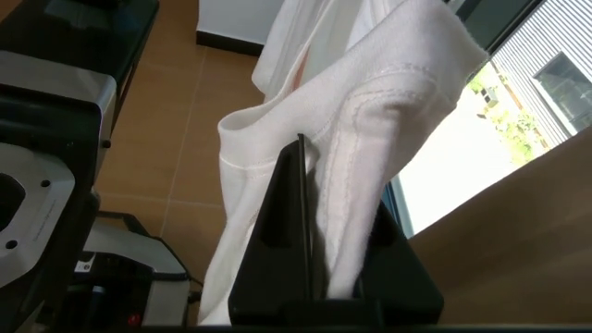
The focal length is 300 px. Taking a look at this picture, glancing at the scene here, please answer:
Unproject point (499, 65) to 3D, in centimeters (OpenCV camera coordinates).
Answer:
(72.0, -35.1, 104.4)

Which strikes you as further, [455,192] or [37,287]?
[455,192]

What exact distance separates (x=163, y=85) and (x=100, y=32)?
1294 millimetres

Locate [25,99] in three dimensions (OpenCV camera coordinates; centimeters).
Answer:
(-24.5, -6.0, 26.9)

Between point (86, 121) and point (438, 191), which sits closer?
point (86, 121)

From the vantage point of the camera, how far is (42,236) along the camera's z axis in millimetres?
236

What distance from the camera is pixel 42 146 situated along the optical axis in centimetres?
26.9

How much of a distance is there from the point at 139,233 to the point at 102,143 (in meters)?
0.693

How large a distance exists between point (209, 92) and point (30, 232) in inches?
55.61

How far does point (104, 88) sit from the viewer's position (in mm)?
293

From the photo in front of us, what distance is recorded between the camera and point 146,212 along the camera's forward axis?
114.0 cm

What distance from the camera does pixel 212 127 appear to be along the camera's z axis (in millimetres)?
1446

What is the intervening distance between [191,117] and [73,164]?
1.217 meters

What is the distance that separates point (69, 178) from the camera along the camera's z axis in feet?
0.869

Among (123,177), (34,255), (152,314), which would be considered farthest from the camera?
(123,177)

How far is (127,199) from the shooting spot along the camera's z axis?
3.767 ft

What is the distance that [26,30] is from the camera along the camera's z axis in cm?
29.3

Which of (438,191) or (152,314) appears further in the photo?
(438,191)

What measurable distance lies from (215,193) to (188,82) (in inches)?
26.18

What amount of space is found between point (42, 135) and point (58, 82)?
52 mm

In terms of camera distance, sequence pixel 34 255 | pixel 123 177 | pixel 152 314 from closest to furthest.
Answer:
pixel 34 255, pixel 152 314, pixel 123 177

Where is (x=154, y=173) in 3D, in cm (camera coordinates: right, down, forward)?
(-57.8, 3.4, 123.3)

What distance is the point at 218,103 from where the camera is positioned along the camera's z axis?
1540mm
